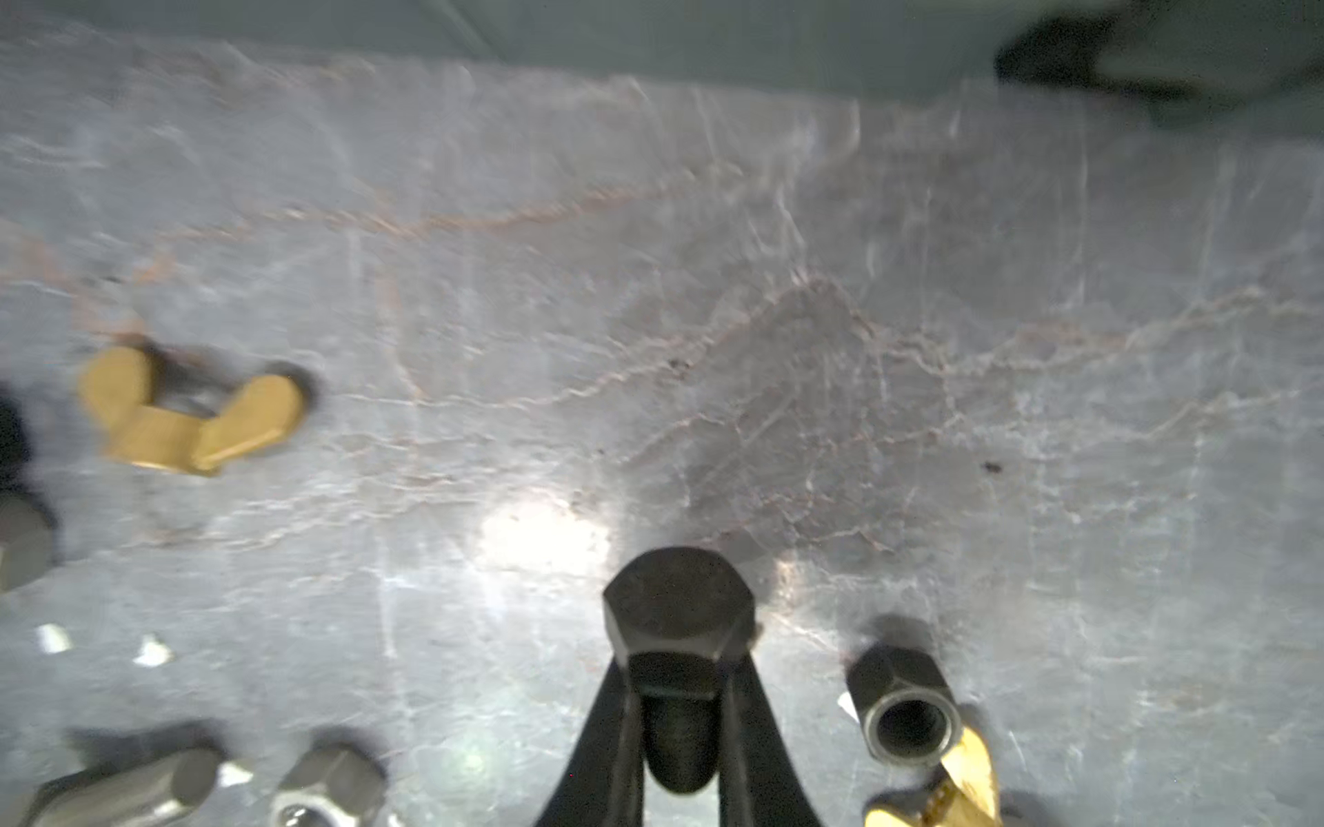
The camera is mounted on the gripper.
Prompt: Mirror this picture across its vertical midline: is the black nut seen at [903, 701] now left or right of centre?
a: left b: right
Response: a

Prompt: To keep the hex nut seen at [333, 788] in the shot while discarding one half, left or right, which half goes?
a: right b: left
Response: a

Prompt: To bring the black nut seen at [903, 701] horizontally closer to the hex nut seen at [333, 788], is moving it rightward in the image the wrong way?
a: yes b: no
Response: a

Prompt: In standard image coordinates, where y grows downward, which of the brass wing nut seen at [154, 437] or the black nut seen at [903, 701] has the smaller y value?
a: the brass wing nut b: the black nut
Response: a

